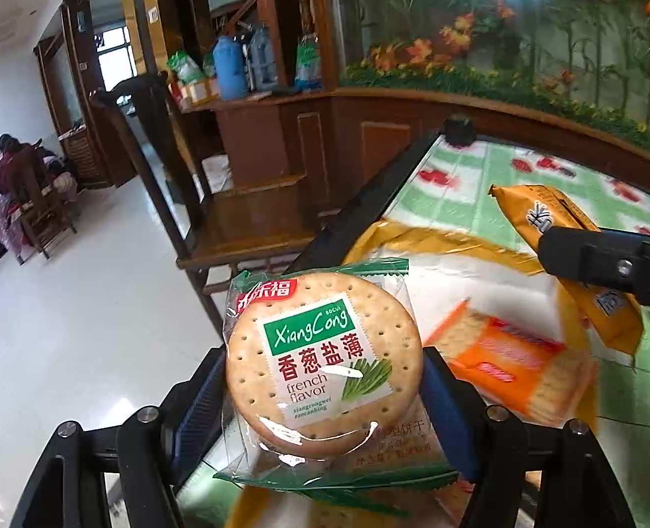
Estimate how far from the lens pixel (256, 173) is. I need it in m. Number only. 1.531
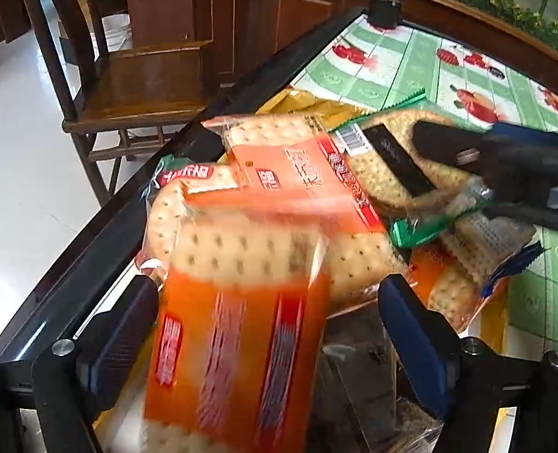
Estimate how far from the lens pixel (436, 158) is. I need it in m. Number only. 0.114
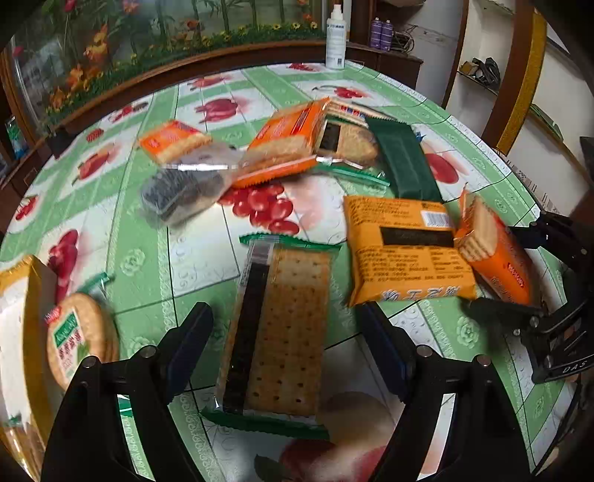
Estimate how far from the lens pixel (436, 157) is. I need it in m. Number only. 0.211
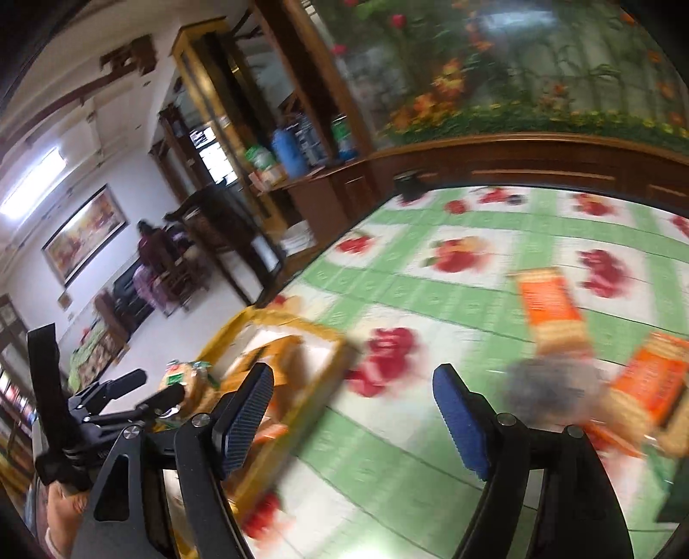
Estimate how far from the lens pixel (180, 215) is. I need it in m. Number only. 0.756
